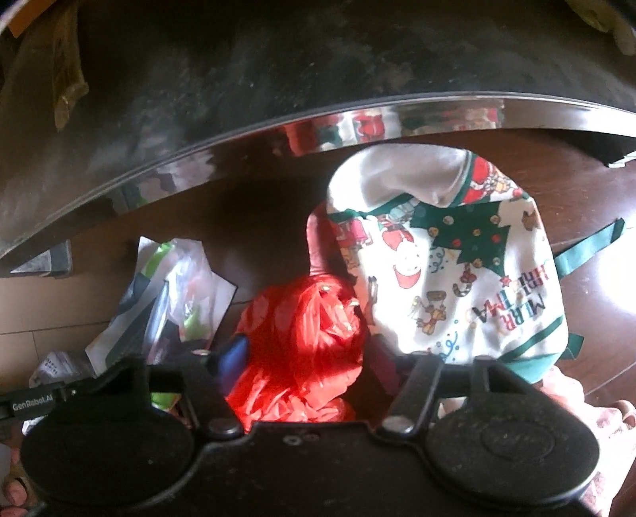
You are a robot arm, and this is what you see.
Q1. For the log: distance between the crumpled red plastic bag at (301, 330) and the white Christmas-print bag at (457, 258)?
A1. 0.110 m

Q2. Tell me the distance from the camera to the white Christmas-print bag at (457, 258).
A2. 0.171 m

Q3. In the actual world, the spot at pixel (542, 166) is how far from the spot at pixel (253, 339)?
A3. 0.252 m

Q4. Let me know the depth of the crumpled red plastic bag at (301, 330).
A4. 0.131 m

